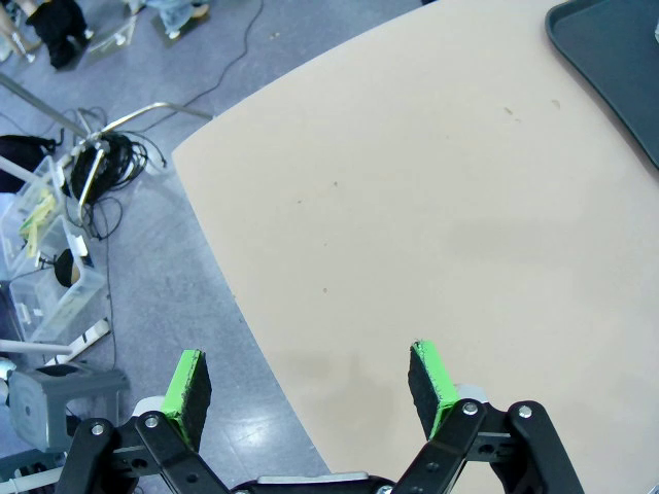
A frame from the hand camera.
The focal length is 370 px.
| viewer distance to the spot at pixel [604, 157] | 29 cm |
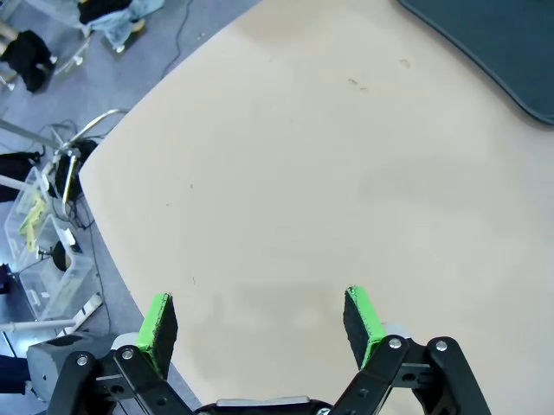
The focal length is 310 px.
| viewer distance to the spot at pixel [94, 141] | 160 cm |
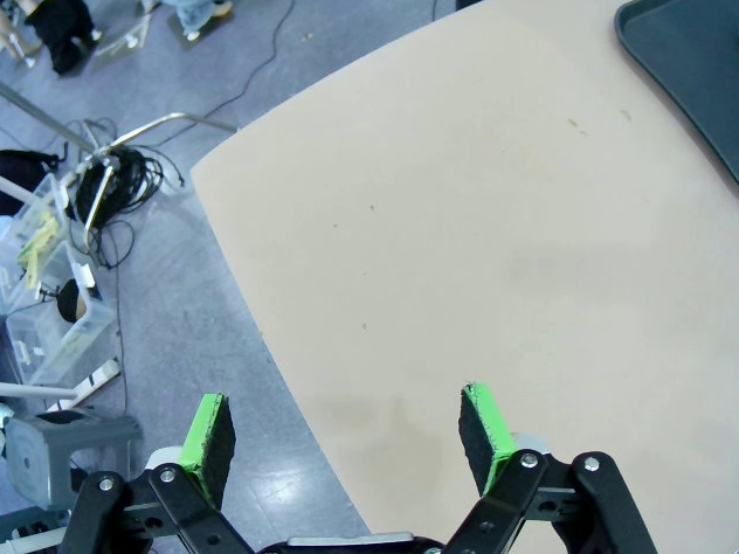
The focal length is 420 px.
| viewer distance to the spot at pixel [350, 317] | 33 cm |
